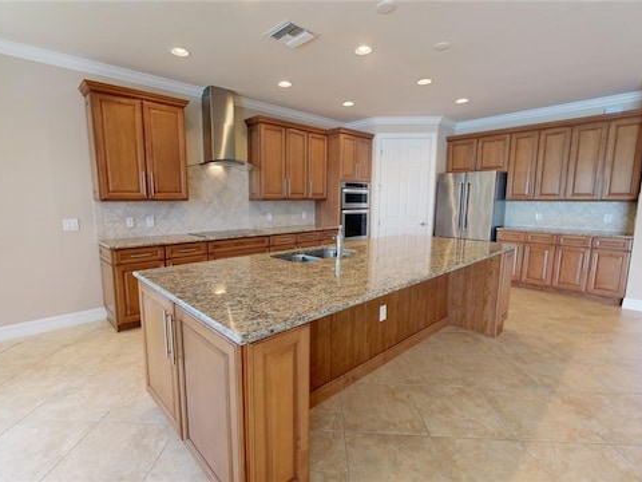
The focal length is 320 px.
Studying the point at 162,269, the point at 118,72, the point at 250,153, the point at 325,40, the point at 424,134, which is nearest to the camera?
the point at 162,269

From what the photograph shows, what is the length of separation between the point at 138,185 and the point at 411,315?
9.74 feet

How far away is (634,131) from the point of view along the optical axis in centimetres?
415

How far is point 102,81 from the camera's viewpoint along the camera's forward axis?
3191 mm

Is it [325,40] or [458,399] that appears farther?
[325,40]

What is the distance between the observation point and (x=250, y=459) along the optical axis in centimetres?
121

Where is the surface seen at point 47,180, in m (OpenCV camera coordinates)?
(-2.66, -0.59, 2.97)

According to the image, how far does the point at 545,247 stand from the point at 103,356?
5.40 meters

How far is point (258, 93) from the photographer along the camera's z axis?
4.06m

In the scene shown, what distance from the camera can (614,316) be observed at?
12.7ft

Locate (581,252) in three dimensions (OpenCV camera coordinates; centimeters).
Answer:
(335, 15, 441)

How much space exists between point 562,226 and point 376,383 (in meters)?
4.37

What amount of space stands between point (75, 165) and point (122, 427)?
2.63 metres

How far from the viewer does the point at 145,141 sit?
321cm

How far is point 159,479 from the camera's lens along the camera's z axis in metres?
1.49

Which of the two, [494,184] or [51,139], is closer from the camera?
[51,139]

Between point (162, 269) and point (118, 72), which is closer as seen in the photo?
point (162, 269)

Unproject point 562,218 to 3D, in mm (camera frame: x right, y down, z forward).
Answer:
(3594, -331, 5074)

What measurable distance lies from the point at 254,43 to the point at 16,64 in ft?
7.12

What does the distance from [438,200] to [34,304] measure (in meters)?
5.54

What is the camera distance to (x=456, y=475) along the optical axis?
159 cm

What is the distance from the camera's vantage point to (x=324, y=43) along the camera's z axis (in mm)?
2786

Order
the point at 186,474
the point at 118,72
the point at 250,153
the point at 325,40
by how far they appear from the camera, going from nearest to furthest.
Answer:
the point at 186,474, the point at 325,40, the point at 118,72, the point at 250,153
